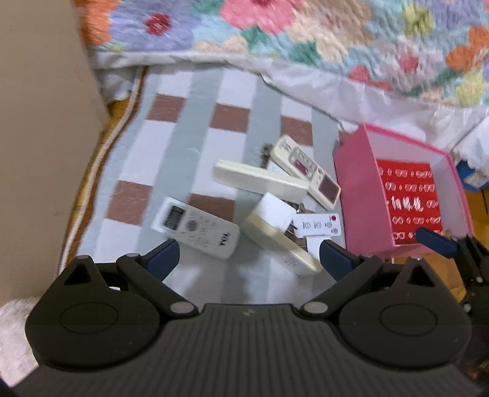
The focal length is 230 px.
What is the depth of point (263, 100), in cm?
45.7
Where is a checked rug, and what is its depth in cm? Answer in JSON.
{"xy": [196, 101], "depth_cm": 43.4}
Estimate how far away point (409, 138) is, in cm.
34.7
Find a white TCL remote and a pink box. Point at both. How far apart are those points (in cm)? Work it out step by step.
White TCL remote: at (196, 230), depth ≈ 31.1 cm
Pink box: at (361, 195), depth ≈ 32.3 cm
Offset in the image plane ≈ 25.2 cm
Depth offset = 32.3 - 31.1 = 1.2 cm
Total distance = √(offset in the image plane² + depth offset²) = √(25.2² + 1.2²) = 25.2 cm
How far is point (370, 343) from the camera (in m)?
0.04
